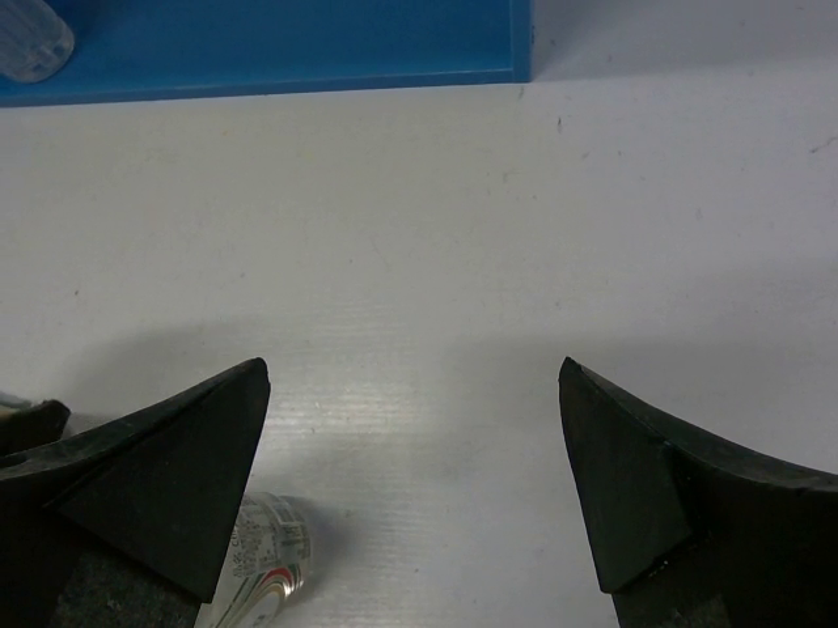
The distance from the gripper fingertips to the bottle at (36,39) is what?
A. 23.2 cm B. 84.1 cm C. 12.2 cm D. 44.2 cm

D

